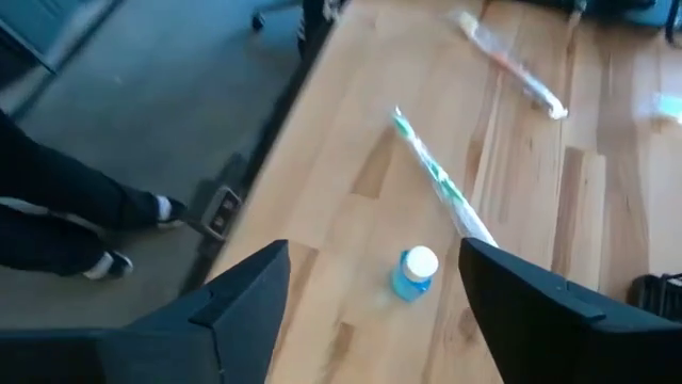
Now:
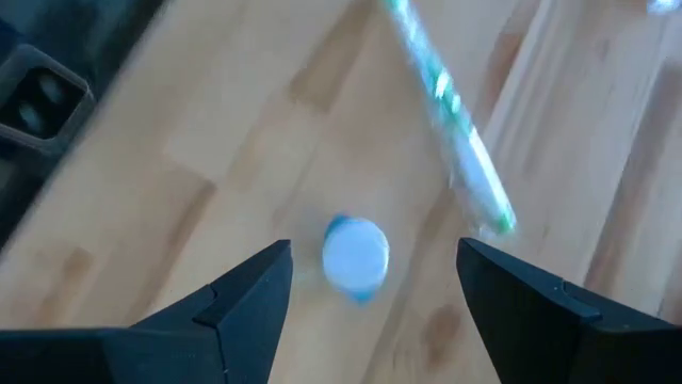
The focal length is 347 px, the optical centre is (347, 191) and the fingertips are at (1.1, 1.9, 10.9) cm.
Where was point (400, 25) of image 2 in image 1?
[411, 144]
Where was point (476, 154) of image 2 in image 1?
[469, 213]
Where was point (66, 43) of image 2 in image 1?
[230, 179]
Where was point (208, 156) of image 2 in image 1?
[310, 233]
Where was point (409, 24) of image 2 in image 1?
[416, 142]
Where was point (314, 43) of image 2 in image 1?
[363, 160]
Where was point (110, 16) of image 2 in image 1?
[245, 158]
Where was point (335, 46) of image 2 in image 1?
[374, 161]
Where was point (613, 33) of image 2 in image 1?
[533, 133]
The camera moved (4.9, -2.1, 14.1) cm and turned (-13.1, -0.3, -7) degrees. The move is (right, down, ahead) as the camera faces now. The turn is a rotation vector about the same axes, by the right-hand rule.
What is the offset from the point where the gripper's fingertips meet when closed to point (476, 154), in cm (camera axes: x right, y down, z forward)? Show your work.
Same point in image 1: (469, 213)
Lens distortion: small
Corrected for the turn = (469, 213) rotated by (13.1, 0.3, 7) degrees = (473, 148)
Shift in y = 148 - 154 = -6 px, too small to triangulate
Depth by eye ≈ 20.4 cm
Right of the camera = (x - centre x) * depth / focal length = (476 - 347) * 20.4 / 347 = 7.6 cm
Down from the camera = (y - centre y) * depth / focal length = (154 - 191) * 20.4 / 347 = -2.2 cm
Offset = (right, down, depth) - fingertips = (7.6, -2.2, 20.4) - (1.1, 1.9, 10.9) = (6.5, -4.1, 9.5) cm
Between the fingers? no
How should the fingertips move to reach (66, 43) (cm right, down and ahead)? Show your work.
Same point in image 1: (230, 179)
Lens distortion: small
Corrected for the turn = (230, 179) rotated by (13.1, 0.3, 7) degrees = (235, 83)
Shift in x = 235 - 66 = 169 px
Pixels from centre = 235 - 347 = -112 px
Depth = (focal length * move right - pixels from centre * move ahead) / shift = (347 * 4.9 - (-112) * 14.1) / 169 = (1700.3 - (-1579.2)) / 169 = 3279.5 / 169 = 19.4 cm
Right of the camera ≈ -16.0 cm
Down from the camera ≈ -8.4 cm
Offset = (right, down, depth) - fingertips = (-16.0, -8.4, 19.4) - (1.1, 1.9, 10.9) = (-17.1, -10.3, 8.5) cm
Between the fingers? no
